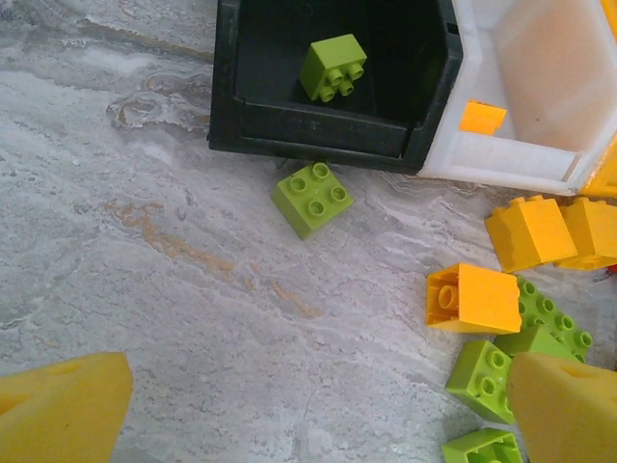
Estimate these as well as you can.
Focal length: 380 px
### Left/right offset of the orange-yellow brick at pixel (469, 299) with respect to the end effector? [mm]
80 to the right

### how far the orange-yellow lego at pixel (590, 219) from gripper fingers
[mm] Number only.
241

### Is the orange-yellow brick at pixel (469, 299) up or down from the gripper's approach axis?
down

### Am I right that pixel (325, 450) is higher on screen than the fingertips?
no

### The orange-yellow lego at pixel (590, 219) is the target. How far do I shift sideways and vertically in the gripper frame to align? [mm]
179 to the right, then 27 down

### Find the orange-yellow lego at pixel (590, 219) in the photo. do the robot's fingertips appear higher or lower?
lower

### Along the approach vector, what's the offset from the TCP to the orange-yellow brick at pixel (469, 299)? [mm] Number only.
97

